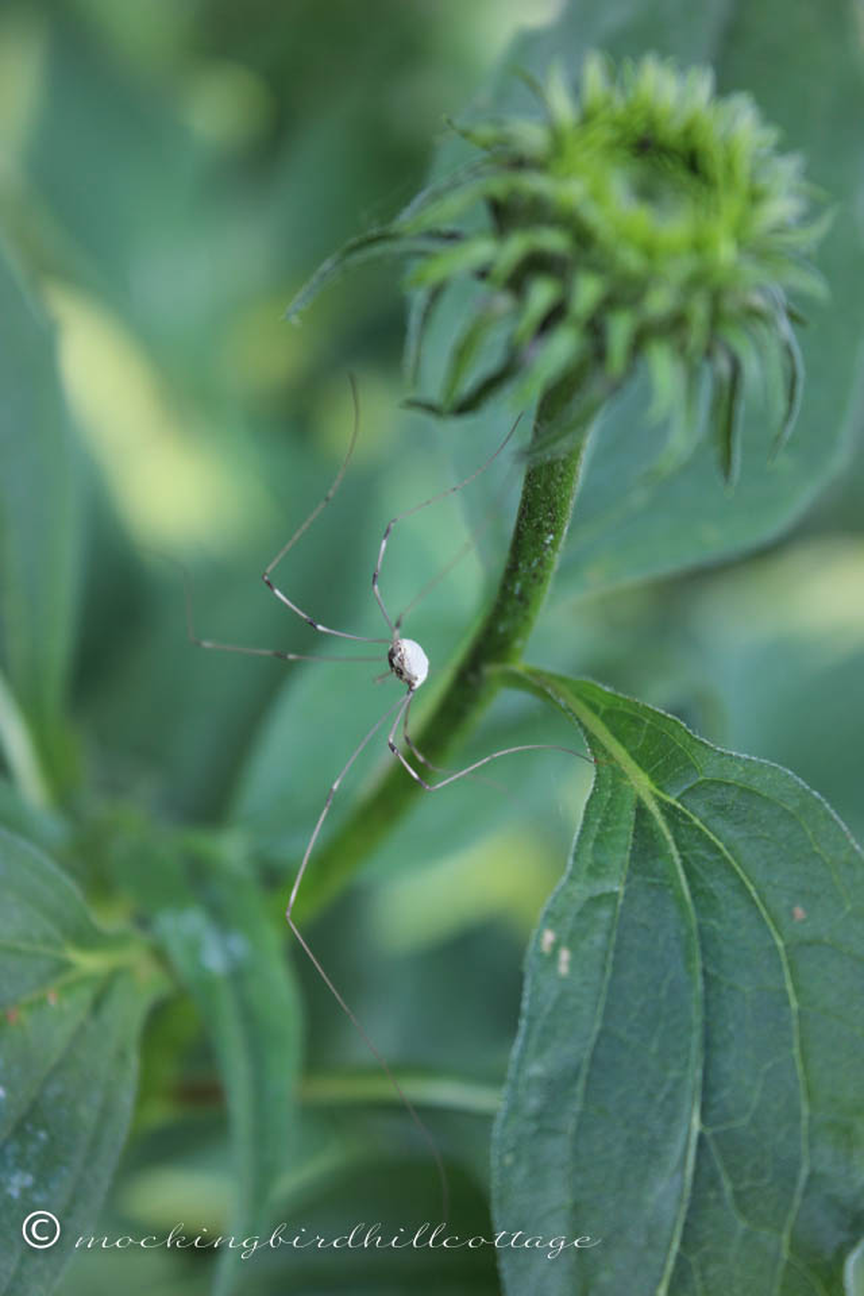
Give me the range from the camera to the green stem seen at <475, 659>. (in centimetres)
18.1 cm

